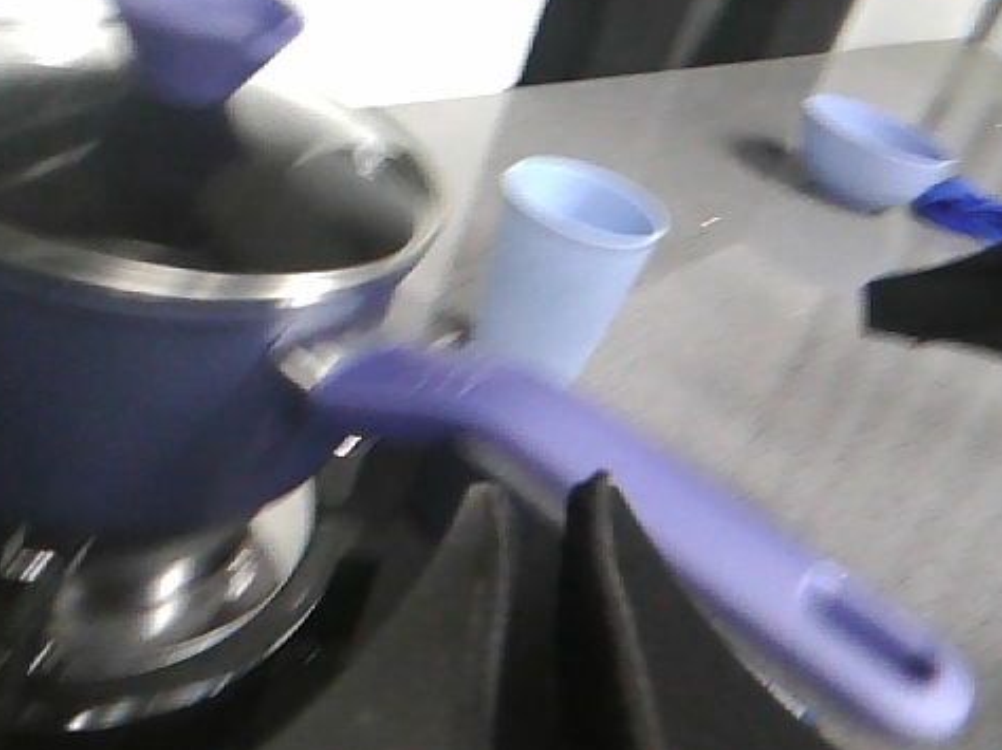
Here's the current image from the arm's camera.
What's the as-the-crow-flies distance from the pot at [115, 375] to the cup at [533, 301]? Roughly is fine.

25 cm

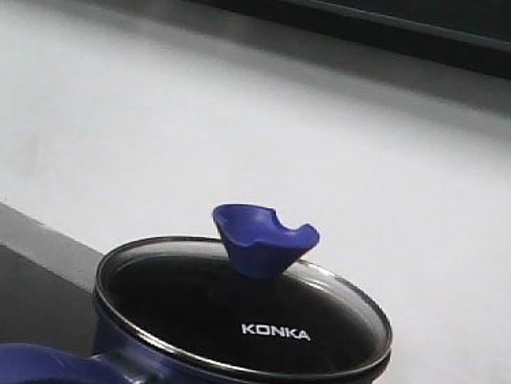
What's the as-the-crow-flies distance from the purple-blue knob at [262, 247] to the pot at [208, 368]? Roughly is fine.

8 cm

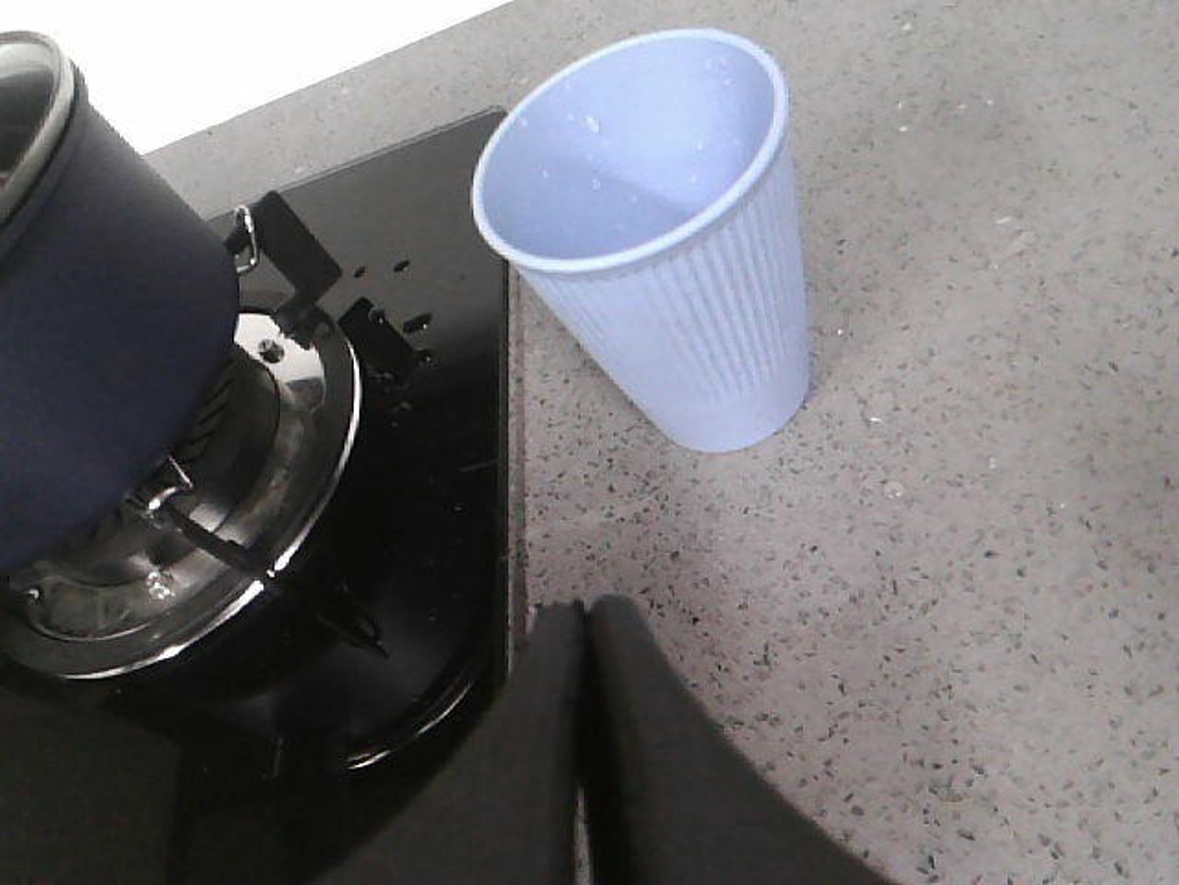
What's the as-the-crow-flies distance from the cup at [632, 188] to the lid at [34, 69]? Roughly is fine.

20 cm

